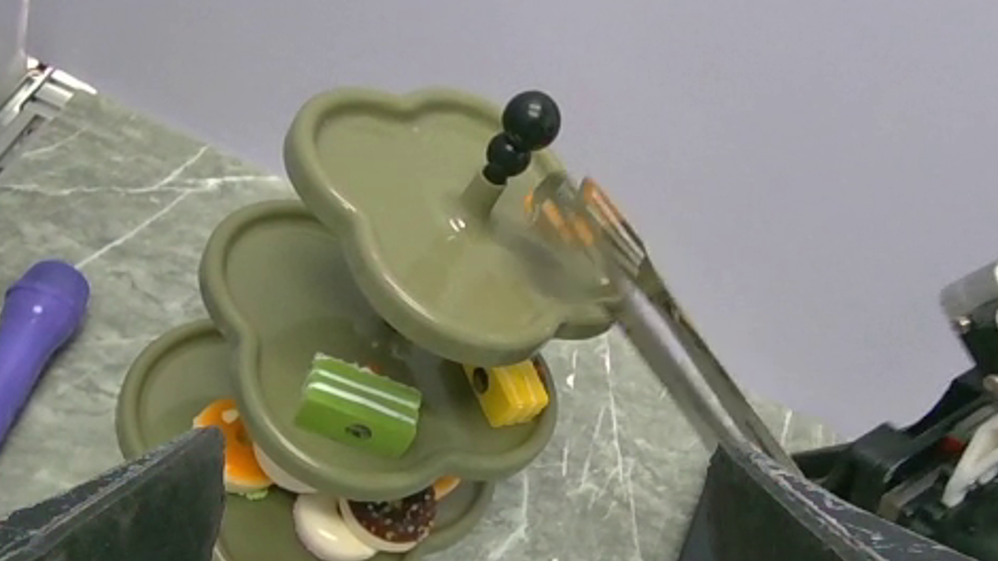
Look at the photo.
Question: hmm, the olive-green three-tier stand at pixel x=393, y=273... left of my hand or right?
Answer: left

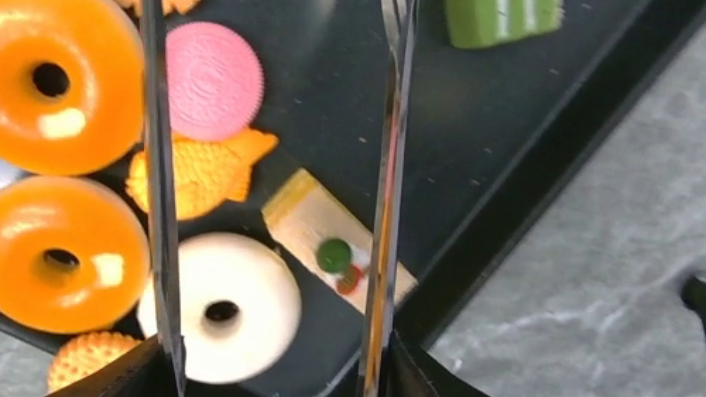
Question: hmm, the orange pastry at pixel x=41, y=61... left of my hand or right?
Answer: left

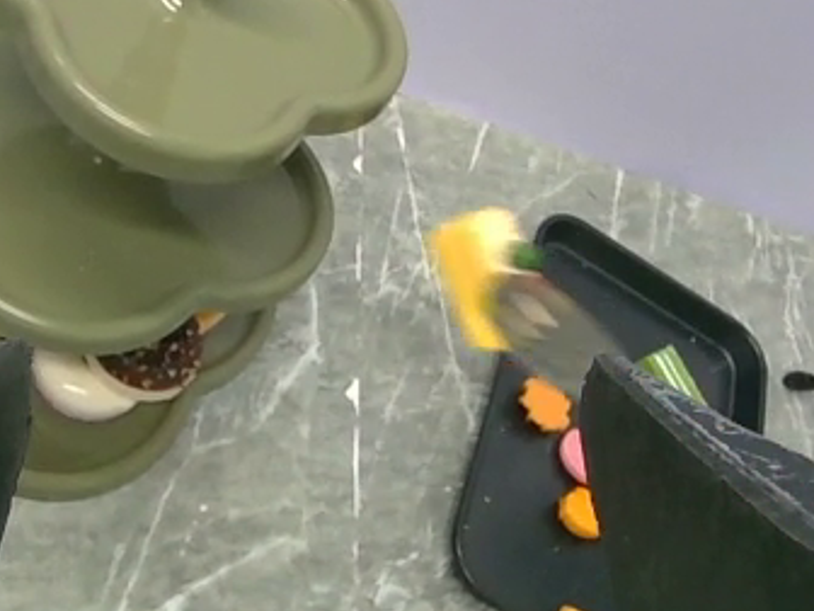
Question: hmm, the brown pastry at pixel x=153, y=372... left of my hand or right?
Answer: left

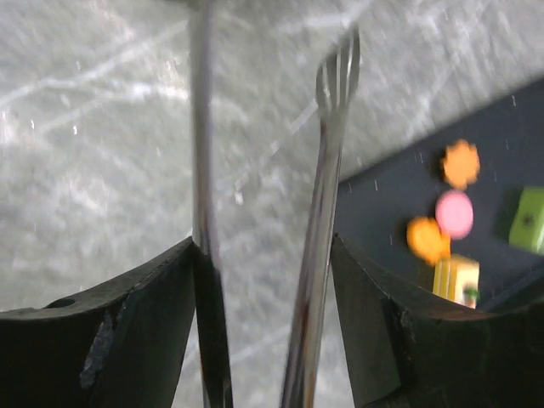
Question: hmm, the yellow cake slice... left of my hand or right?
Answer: right

